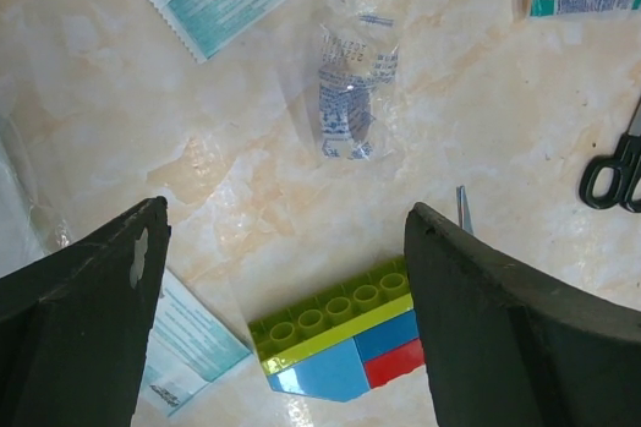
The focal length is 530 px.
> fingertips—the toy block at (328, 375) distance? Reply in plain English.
15.6 cm from the fingertips.
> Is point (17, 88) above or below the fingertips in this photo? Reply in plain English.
In the photo, point (17, 88) is above the fingertips.
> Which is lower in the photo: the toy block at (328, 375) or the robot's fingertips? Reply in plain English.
The toy block at (328, 375) is lower in the photo.
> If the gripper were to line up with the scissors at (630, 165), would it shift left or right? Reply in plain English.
Right, judging by the image.
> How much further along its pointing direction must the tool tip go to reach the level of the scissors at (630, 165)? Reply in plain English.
11.6 cm forward.
